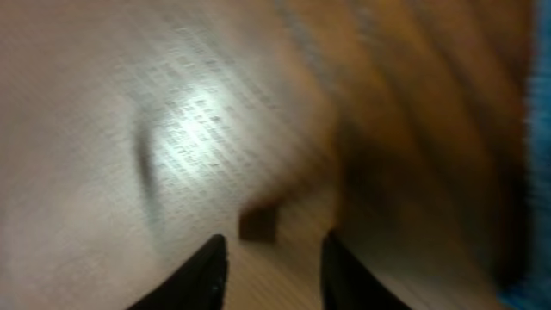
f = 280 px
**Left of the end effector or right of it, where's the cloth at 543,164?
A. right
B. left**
A

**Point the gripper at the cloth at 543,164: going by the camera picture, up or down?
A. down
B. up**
B

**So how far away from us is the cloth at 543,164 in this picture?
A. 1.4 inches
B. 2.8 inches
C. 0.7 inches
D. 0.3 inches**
B

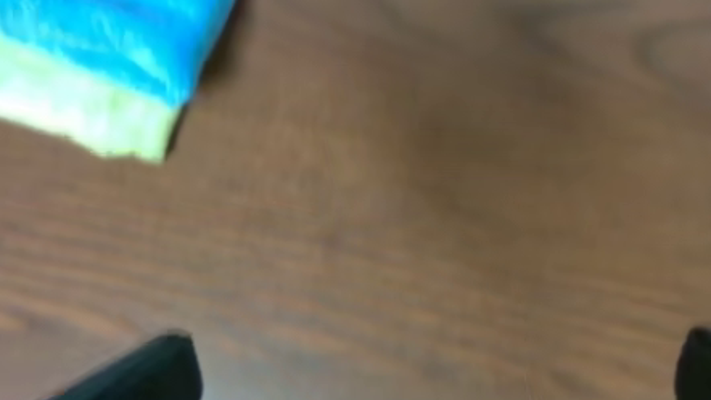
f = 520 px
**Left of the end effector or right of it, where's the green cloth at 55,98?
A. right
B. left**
B

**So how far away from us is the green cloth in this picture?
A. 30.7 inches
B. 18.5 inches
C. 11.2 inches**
C

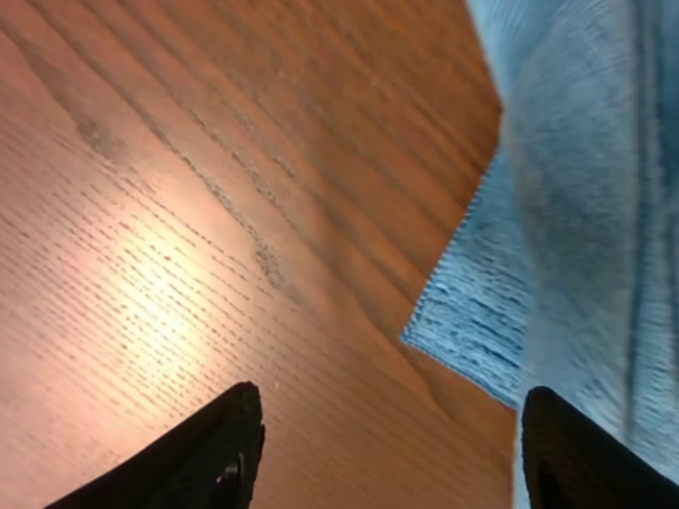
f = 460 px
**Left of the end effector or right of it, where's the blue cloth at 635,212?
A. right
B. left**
A

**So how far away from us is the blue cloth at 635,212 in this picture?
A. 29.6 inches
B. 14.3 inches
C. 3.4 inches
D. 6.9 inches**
D

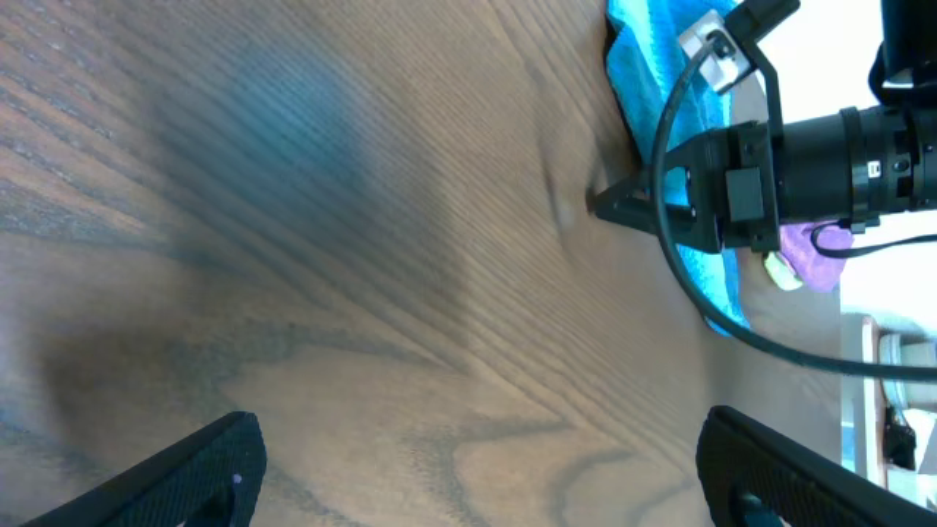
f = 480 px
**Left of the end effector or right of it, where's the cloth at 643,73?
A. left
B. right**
B

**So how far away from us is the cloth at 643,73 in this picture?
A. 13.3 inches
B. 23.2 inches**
A

